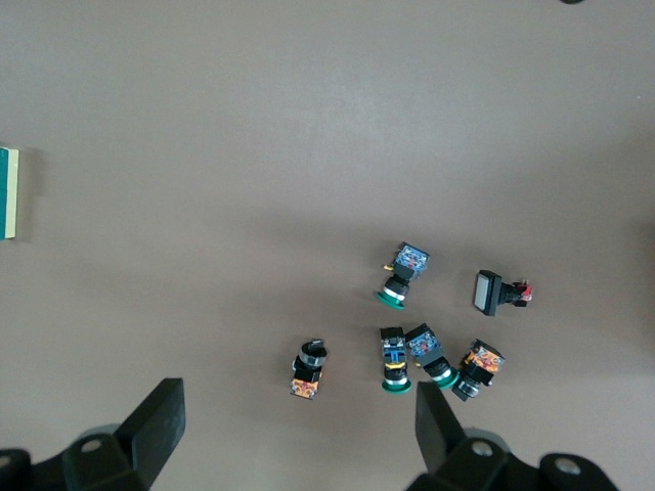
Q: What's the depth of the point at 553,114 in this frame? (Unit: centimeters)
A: Roughly 46.0 cm.
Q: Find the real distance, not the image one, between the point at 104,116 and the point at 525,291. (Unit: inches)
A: Straight line: 22.6 in.
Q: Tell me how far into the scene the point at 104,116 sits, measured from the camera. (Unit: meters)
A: Estimated at 0.500 m.
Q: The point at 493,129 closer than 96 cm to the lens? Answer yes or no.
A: Yes
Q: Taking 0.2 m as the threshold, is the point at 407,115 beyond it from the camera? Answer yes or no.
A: Yes
